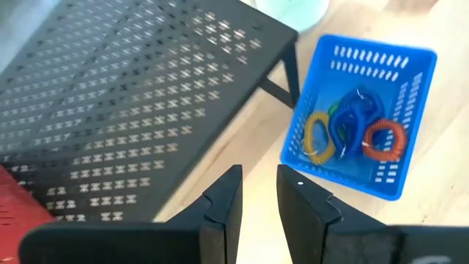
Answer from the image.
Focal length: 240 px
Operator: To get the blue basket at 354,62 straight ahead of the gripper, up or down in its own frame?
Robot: Up
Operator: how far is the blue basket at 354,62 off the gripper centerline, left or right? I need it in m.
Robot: Right 0.127 meters
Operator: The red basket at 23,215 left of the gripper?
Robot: Yes
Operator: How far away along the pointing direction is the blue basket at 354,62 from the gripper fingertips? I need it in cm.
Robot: Approximately 19.3 centimeters
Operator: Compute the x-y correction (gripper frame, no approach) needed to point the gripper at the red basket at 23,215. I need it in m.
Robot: Left 0.163 meters and down 0.057 meters
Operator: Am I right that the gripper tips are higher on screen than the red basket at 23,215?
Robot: Yes
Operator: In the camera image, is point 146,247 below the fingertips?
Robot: Yes
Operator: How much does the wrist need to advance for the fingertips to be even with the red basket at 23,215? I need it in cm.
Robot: Approximately 4.1 centimeters
